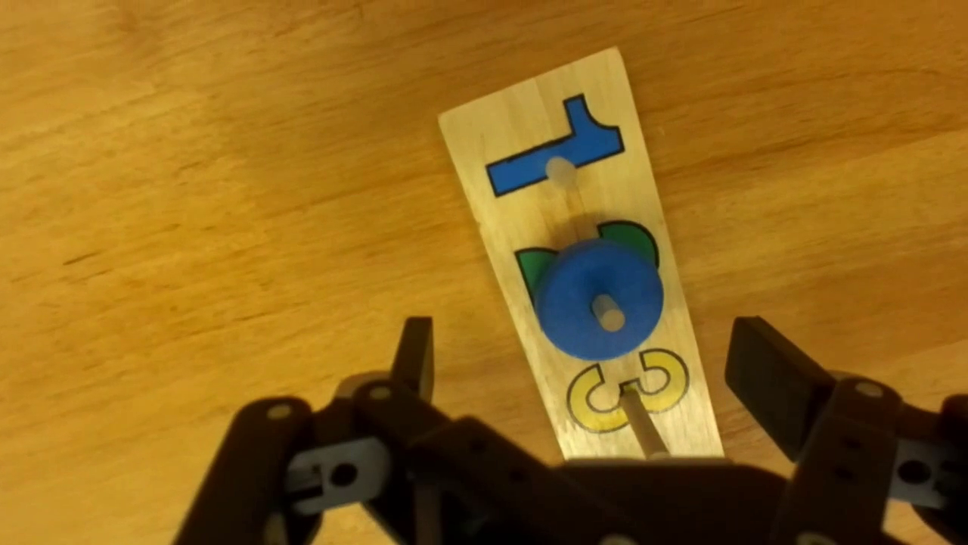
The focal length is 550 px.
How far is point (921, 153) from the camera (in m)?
0.17
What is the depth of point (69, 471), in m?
0.19
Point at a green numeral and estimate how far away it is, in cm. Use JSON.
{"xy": [631, 241], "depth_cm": 16.7}
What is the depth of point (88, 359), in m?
0.18
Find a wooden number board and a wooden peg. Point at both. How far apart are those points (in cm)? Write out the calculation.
Wooden number board: pixel (514, 219), depth: about 16.3 cm
Wooden peg: pixel (608, 313), depth: about 15.2 cm
Offset in the image plane: about 3.7 cm
Depth offset = 16.3 - 15.2 = 1.1 cm
Distance = sqrt(offset in the image plane^2 + depth offset^2) = sqrt(3.7^2 + 1.1^2) = 3.9 cm
